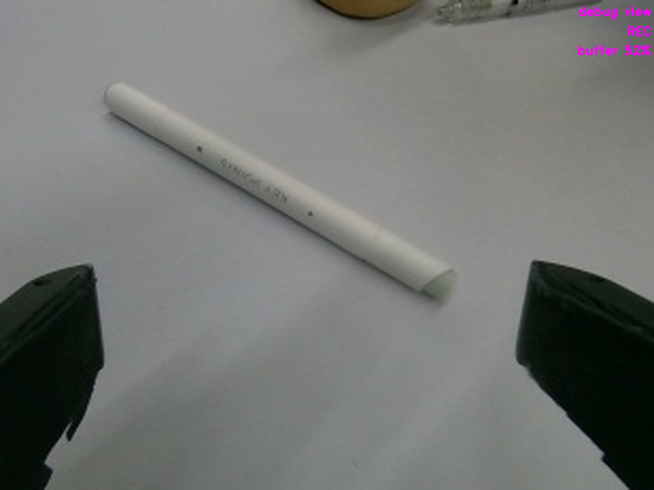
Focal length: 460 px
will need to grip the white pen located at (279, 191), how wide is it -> ~1.2 cm
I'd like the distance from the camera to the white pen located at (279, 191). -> ~15.9 cm
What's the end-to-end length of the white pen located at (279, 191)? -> ~14.6 cm
